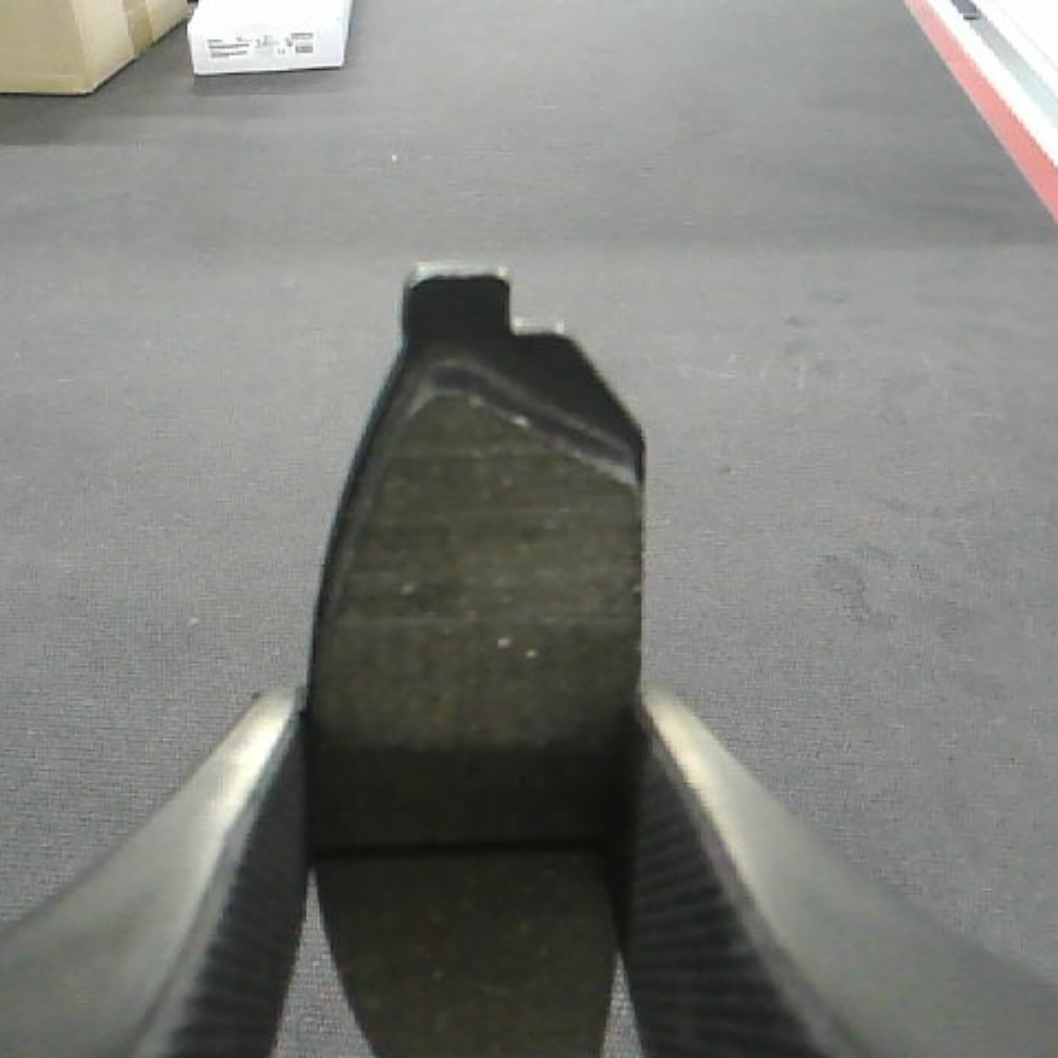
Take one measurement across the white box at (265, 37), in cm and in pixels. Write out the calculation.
True size ≈ 13.9 cm
Edges: (190, 37), (347, 37)
Size in the image = 347 − 190 = 157 px
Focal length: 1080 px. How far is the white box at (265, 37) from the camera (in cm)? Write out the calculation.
Distance from the camera = focal length × true size / size in the image = 1080 × 13.9 / 157 = 95.6 cm
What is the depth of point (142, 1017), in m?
0.064
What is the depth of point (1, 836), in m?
0.375
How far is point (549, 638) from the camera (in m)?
0.118
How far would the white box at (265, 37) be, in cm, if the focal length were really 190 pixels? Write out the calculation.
Distance from the camera = focal length × true size / size in the image = 190 × 13.9 / 157 = 16.8 cm
